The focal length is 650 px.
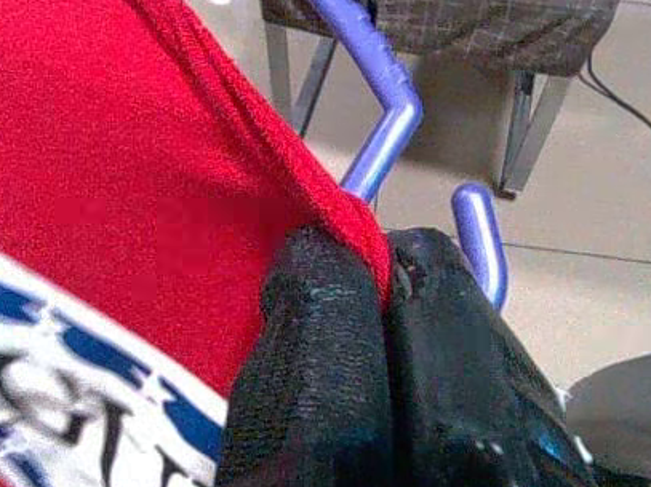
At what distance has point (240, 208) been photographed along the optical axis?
0.105 metres

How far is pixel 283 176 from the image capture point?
89 mm

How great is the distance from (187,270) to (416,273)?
5.9cm

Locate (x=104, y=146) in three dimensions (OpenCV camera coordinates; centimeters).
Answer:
(-4.1, -1.8, 11.8)

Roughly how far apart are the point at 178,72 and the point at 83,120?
0.026m

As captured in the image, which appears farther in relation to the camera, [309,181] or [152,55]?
[152,55]

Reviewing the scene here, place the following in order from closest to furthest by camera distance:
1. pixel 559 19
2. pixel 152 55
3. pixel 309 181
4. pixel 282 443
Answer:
pixel 282 443 → pixel 309 181 → pixel 152 55 → pixel 559 19

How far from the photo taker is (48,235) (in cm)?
13.4

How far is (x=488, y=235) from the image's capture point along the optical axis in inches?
4.57

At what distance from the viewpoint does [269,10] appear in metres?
0.757

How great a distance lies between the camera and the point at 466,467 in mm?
58

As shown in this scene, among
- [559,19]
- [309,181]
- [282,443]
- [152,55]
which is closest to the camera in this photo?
[282,443]

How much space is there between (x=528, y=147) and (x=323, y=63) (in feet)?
1.249

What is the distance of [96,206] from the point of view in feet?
0.414

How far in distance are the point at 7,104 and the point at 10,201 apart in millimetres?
21

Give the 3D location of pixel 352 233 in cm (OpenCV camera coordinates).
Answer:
(0.3, -0.1, 8.0)

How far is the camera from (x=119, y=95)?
112 mm

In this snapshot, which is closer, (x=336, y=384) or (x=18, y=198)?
(x=336, y=384)

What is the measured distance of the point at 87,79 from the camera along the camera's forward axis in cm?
11.5

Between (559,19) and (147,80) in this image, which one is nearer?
(147,80)

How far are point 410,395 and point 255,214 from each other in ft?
0.159

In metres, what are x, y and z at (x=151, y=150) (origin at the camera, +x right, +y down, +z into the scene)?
(-0.030, -0.016, 0.113)

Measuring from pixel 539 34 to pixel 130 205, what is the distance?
681mm
